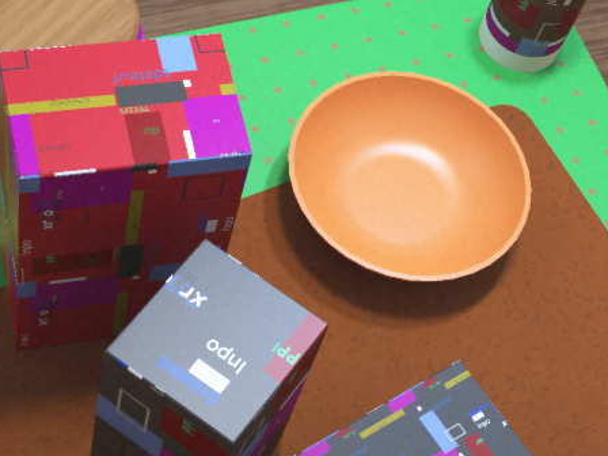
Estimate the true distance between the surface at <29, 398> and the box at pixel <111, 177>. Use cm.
16.6 cm.
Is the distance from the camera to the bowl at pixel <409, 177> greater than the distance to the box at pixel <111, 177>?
Yes.
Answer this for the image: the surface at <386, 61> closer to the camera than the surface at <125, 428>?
No.
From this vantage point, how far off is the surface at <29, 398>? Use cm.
73.3 cm.
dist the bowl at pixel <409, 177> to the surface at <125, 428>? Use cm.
26.4 cm.
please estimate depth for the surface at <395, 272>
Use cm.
79.0 cm.
